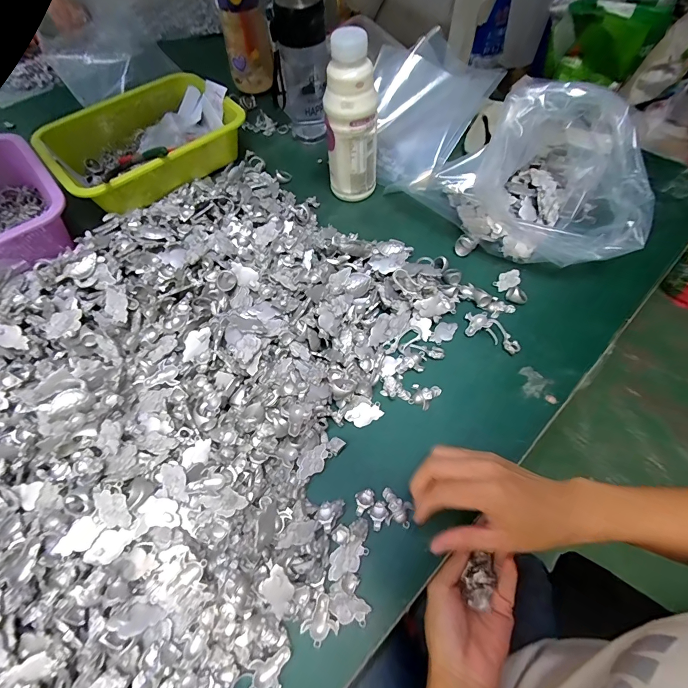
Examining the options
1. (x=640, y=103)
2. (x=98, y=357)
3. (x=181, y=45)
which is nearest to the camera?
(x=98, y=357)

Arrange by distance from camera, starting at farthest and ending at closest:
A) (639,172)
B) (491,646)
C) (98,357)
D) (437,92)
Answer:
(437,92), (639,172), (98,357), (491,646)

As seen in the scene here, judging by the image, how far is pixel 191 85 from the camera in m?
0.611

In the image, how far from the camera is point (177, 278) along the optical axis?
395mm

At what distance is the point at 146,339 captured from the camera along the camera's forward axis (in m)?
0.372

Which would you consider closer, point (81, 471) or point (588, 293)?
point (81, 471)

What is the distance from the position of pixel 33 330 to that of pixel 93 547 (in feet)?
0.714

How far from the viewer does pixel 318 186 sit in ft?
1.856

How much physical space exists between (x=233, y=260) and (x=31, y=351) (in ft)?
0.700

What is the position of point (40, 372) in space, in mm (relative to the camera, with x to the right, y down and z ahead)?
(-279, 26, 346)

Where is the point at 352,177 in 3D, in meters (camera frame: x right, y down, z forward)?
(0.012, -0.232, 0.524)

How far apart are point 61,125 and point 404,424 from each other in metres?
0.676

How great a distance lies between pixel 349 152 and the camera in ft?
1.613

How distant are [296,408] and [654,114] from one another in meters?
1.616

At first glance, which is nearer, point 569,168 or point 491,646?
point 491,646

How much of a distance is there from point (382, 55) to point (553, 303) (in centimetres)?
45.4

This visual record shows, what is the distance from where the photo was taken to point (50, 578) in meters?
0.293

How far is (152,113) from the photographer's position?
0.666 metres

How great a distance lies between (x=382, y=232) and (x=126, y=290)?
326mm

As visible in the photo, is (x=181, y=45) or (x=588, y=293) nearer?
(x=588, y=293)

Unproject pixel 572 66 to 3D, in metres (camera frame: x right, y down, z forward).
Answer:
(0.785, -0.953, 1.289)

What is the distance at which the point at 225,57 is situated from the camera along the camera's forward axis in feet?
2.272

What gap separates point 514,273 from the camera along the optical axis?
0.475m
